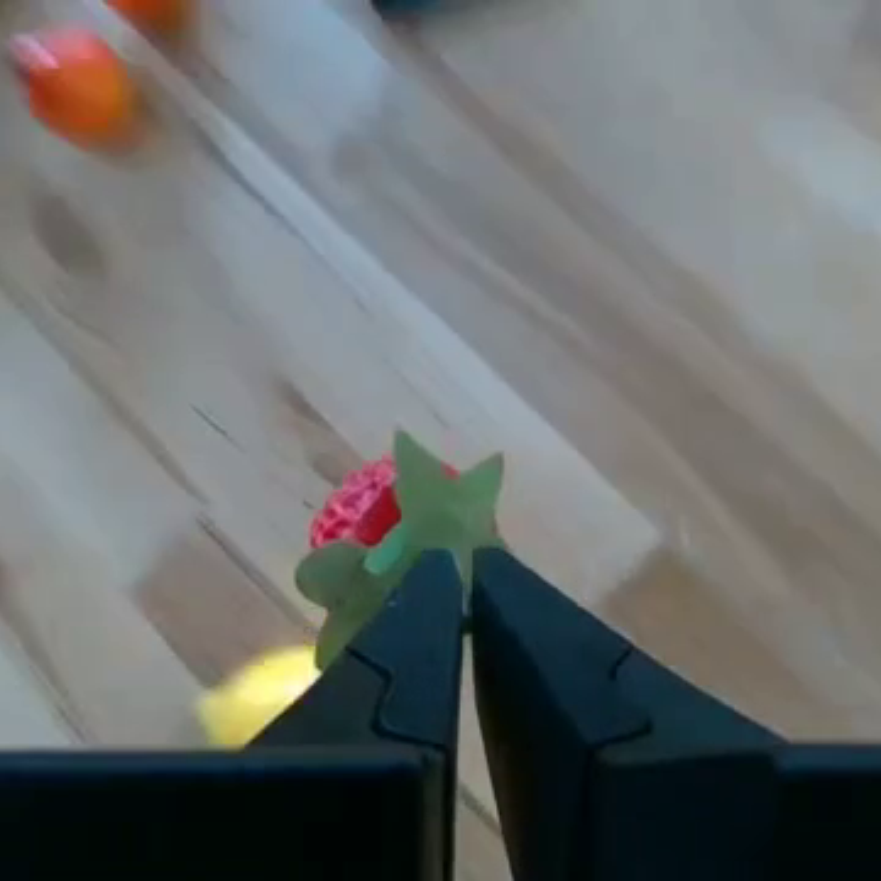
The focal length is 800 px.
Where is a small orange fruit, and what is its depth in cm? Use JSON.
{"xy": [79, 86], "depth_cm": 23.6}
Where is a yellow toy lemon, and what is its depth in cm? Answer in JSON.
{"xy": [243, 706], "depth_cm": 20.7}
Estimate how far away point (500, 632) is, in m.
0.081
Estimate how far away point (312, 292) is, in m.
0.236
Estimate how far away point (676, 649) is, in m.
0.205
